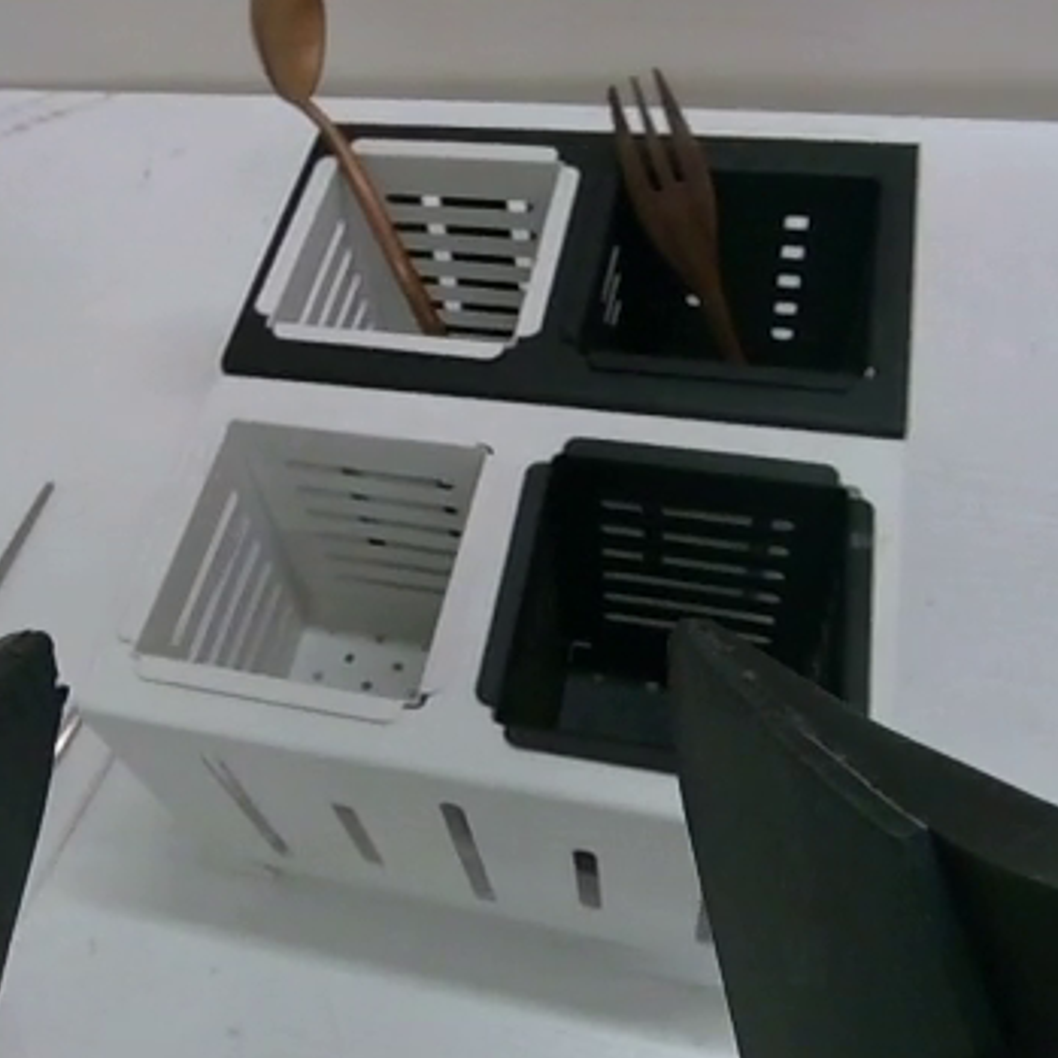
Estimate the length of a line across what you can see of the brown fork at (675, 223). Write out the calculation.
Actual span ≈ 2.1 cm
Endpoints: (648, 233), (717, 210)
Span in pixels = √((717 − 648)² + (233 − 210)²) = 73 px
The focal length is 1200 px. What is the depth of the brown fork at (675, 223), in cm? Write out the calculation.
Distance = focal length × actual span / span in pixels = 1200 × 2.1 / 73 = 34.5 cm
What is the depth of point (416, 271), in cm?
39.4
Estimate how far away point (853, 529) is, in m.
0.283
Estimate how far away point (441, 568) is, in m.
0.371
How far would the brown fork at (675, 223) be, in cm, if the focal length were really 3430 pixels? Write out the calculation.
Distance = focal length × actual span / span in pixels = 3430 × 2.1 / 73 = 98.7 cm
